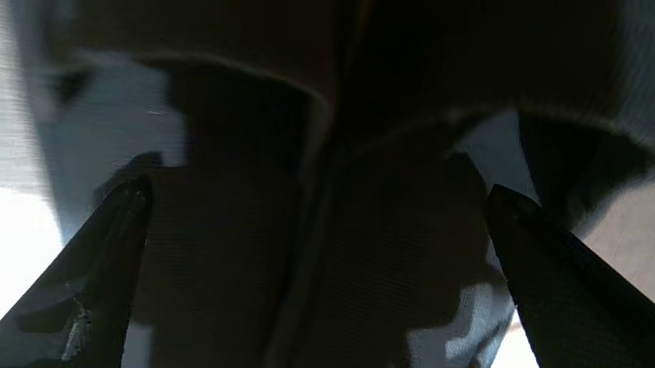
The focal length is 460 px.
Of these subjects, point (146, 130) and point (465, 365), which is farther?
point (465, 365)

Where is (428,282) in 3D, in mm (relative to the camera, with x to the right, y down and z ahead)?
(30, 30, 142)

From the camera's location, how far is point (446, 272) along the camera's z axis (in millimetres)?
142

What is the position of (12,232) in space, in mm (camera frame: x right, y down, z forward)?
(-103, 16, 142)

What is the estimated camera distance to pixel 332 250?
0.14 m

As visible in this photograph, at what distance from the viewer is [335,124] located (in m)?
0.13

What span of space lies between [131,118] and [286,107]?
0.04 metres

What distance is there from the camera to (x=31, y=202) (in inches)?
5.56

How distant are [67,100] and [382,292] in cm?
10.7

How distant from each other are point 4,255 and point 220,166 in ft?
0.27

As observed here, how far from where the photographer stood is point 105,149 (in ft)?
0.42

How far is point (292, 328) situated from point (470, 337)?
5.8 centimetres

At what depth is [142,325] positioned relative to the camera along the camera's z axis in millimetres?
136

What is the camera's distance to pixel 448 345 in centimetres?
14.8

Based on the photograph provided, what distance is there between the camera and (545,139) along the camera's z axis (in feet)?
0.47

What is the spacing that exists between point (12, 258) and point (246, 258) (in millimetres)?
81

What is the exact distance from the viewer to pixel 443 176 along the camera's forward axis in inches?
5.45

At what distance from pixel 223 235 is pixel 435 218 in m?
0.06

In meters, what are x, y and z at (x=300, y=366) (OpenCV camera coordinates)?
(-0.009, 0.059, 0.144)

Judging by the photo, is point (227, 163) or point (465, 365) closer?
point (227, 163)
